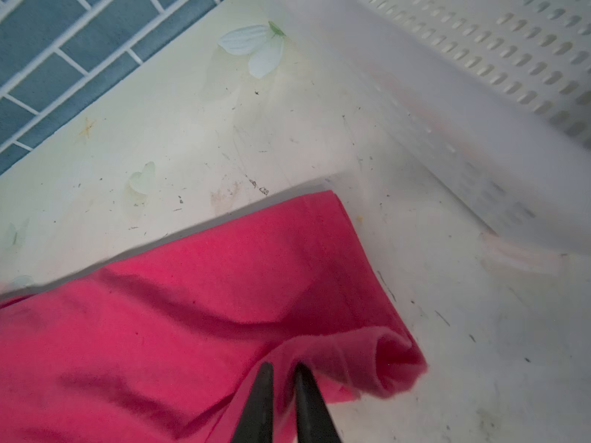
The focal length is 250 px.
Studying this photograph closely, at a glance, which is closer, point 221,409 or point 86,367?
point 221,409

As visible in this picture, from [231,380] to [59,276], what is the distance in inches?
8.71

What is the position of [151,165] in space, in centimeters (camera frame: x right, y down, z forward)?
(-14.5, -5.2, 24.3)

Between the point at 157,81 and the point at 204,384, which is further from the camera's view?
the point at 157,81

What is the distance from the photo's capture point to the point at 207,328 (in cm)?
16.3

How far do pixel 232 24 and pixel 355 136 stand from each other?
19.5 cm

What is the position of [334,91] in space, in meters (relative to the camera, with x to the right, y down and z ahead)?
(0.030, -0.096, 0.205)

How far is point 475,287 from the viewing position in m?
0.14

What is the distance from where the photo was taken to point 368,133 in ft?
0.61

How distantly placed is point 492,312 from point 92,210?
1.124 ft

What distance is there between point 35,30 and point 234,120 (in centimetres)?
25.4

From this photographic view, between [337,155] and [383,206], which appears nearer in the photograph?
[383,206]

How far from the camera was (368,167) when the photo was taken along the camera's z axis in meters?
0.18

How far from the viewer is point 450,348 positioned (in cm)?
13.5

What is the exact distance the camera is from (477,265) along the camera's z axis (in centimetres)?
14.3

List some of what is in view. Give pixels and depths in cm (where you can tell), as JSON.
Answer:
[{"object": "spread t-shirt", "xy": [149, 326], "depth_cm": 17.3}, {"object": "basket", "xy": [495, 134]}]

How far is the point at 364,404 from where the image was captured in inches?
5.41

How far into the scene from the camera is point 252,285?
0.17m
